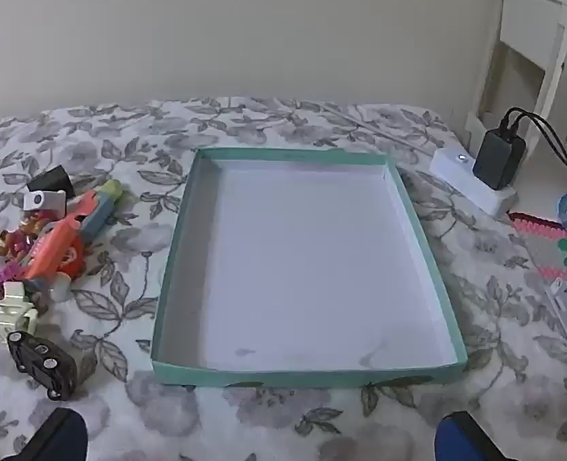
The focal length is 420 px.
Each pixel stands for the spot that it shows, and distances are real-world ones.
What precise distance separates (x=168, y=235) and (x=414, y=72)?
1.709ft

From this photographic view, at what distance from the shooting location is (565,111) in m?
0.41

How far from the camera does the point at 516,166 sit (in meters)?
0.46

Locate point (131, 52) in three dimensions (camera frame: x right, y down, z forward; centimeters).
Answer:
(-25.1, -31.0, 64.0)

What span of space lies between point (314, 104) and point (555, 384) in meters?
0.55

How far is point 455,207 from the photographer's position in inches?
18.98

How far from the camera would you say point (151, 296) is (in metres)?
0.35

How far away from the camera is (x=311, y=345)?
1.042 ft

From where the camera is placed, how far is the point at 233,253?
39.3 centimetres

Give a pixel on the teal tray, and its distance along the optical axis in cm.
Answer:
[428, 257], 37.2 cm

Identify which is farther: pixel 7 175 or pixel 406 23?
pixel 406 23

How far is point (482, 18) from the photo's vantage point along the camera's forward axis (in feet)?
2.01

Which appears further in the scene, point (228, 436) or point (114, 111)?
point (114, 111)

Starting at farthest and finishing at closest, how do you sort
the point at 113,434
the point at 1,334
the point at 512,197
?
the point at 512,197 → the point at 1,334 → the point at 113,434

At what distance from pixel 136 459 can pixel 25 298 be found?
17.9 cm

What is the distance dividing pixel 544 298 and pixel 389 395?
221mm

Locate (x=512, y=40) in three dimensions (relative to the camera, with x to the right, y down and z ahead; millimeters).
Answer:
(369, -319, 561)

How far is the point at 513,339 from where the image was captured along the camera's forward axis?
1.096ft
